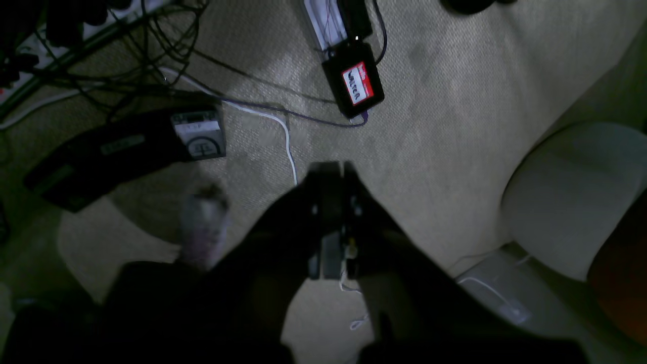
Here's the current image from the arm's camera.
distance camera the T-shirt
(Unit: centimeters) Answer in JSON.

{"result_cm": null}

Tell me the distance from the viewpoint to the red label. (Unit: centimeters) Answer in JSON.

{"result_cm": 58.8}

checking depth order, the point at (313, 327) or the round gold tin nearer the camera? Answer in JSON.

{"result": null}

